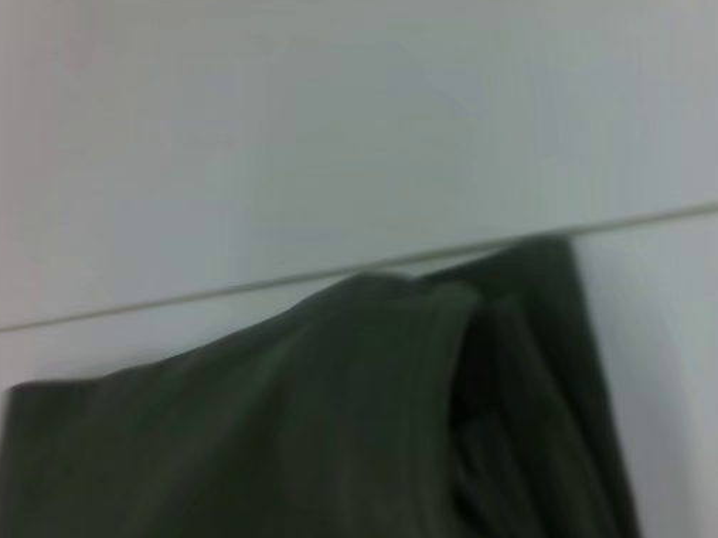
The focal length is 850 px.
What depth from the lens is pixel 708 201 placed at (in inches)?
12.74

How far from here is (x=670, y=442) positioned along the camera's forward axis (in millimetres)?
287

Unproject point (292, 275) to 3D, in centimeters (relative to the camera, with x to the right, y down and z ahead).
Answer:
(-3.1, 0.3, 40.1)

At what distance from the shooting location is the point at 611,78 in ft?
1.219

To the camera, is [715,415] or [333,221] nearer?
[715,415]

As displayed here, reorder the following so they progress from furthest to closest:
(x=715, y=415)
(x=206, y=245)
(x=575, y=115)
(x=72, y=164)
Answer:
(x=72, y=164), (x=206, y=245), (x=575, y=115), (x=715, y=415)

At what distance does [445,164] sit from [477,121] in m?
0.026

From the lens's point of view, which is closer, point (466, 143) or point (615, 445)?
point (615, 445)

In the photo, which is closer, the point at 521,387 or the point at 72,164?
the point at 521,387

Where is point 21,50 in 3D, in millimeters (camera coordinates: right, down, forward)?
(-232, -151, 611)

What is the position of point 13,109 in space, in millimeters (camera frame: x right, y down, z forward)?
(-226, -104, 580)

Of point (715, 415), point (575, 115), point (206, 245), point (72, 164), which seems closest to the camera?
point (715, 415)

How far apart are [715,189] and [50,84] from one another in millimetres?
428

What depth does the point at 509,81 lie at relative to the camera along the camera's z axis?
1.304 feet

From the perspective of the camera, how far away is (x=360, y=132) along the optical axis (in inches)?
16.76

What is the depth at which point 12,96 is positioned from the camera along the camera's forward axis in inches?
23.16

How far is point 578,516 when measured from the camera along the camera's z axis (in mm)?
281

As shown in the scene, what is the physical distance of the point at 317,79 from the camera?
459mm

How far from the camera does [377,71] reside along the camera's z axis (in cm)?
44.1

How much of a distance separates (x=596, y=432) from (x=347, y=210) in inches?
6.49

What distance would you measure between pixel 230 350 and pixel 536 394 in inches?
5.51

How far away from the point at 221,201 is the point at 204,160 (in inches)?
1.35
